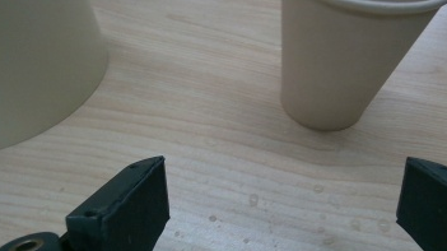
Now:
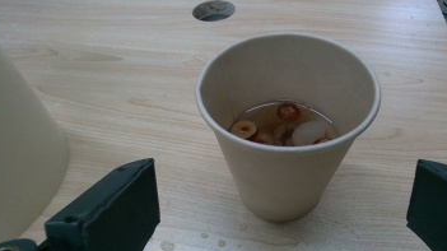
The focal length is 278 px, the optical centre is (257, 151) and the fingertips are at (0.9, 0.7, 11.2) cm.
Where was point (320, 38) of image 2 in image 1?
out of view
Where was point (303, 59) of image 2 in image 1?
out of view
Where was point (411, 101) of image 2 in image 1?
out of view
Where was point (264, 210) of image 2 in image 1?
[309, 112]
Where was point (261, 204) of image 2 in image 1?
[309, 101]
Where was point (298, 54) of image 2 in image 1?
out of view
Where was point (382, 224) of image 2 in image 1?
[421, 143]
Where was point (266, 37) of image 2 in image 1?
out of view
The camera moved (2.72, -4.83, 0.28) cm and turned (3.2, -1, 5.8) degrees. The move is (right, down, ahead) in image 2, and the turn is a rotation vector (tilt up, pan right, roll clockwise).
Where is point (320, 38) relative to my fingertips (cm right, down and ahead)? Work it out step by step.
In image 1: out of view, so can't triangulate
Depth by eye: about 13.2 cm
Right of the camera = (x - centre x) * depth / focal length = (320 - 257) * 13.2 / 278 = 3.0 cm
Down from the camera = (y - centre y) * depth / focal length = (38 - 151) * 13.2 / 278 = -5.4 cm
From the fingertips = (right, down, depth) - fingertips = (3.0, -5.4, 13.2) - (0.9, 0.7, 11.2) = (2.1, -6.1, 2.0) cm
Between the fingers? no
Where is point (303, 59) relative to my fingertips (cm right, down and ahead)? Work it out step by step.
In image 1: out of view, so can't triangulate
Depth by eye: about 14.3 cm
Right of the camera = (x - centre x) * depth / focal length = (303 - 257) * 14.3 / 278 = 2.4 cm
Down from the camera = (y - centre y) * depth / focal length = (59 - 151) * 14.3 / 278 = -4.7 cm
From the fingertips = (right, down, depth) - fingertips = (2.4, -4.7, 14.3) - (0.9, 0.7, 11.2) = (1.5, -5.4, 3.1) cm
Between the fingers? no
